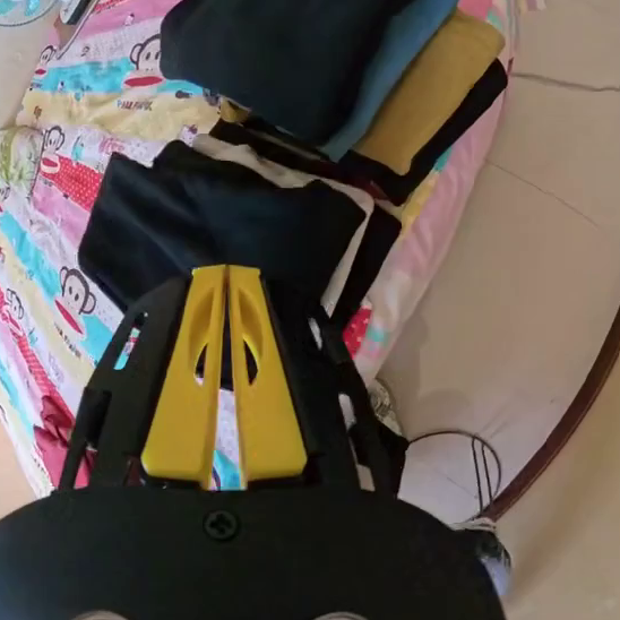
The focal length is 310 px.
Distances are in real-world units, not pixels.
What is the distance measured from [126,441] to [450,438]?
104.2 centimetres

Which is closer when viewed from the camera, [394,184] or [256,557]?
[256,557]

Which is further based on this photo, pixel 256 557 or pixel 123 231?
pixel 123 231

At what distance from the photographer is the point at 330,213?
240mm

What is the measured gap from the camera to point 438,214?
0.383 metres

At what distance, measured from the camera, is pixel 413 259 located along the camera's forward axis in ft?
1.303

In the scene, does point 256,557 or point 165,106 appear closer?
point 256,557

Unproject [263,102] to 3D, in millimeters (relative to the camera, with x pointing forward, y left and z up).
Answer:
(241, 32, 182)

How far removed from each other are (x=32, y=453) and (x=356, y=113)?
1426 mm

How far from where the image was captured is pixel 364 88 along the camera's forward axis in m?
0.223

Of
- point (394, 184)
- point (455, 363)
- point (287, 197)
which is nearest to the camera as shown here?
point (287, 197)

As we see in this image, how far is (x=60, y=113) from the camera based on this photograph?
2.115 ft

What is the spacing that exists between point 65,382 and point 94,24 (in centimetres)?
113.6

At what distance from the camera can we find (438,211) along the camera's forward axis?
14.99 inches

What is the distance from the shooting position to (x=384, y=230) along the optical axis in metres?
0.353

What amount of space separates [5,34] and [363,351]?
1631mm

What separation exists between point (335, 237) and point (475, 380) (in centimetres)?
81.9

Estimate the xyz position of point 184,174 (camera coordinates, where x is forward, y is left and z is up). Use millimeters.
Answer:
(265, 114, 129)

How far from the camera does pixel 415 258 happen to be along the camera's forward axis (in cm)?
39.8

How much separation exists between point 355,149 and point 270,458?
0.288 m

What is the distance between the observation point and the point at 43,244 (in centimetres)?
69.2

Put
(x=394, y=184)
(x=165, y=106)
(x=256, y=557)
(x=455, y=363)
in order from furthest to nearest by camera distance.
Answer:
(x=455, y=363)
(x=165, y=106)
(x=394, y=184)
(x=256, y=557)

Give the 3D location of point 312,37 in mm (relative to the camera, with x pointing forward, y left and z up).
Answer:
(196, -17, 211)
